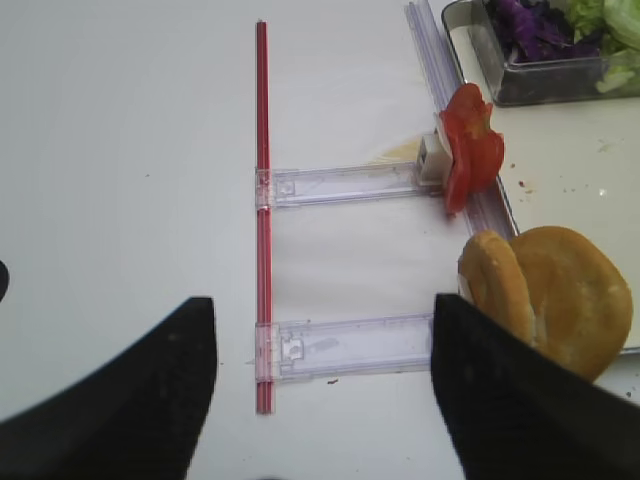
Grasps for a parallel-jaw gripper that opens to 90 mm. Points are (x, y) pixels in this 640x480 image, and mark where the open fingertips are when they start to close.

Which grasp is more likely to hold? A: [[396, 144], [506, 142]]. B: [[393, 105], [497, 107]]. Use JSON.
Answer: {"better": "A", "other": "off_balance"}

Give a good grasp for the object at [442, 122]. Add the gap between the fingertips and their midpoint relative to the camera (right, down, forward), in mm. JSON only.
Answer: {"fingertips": [[419, 125], [491, 199]], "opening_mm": 87, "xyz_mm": [103, -44, 383]}

